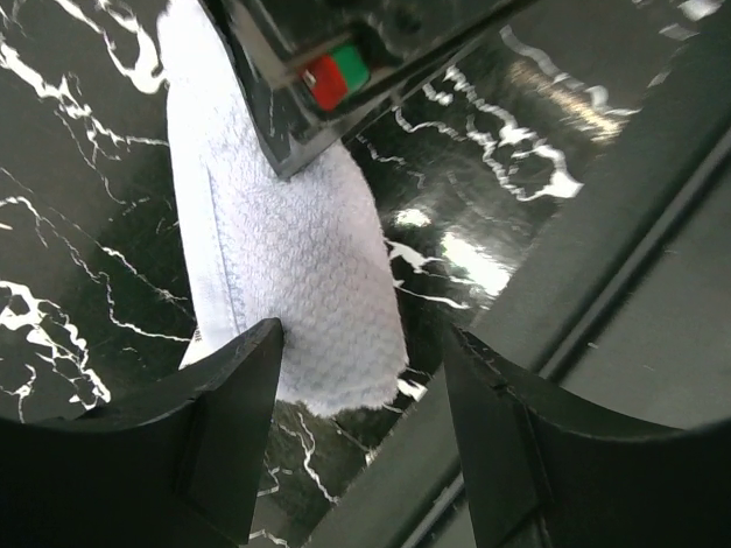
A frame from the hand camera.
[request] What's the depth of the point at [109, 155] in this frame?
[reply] Roughly 20.2 cm
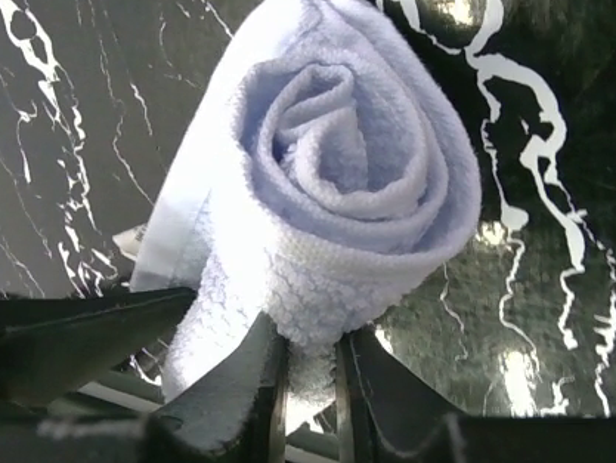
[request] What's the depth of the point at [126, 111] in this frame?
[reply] Roughly 21.3 cm
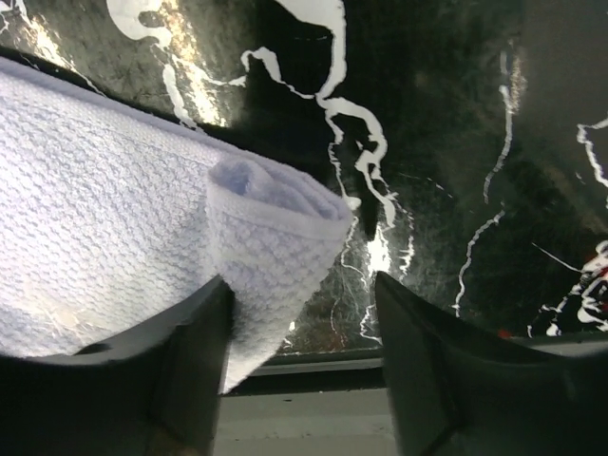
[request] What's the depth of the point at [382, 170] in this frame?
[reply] Roughly 13.3 cm
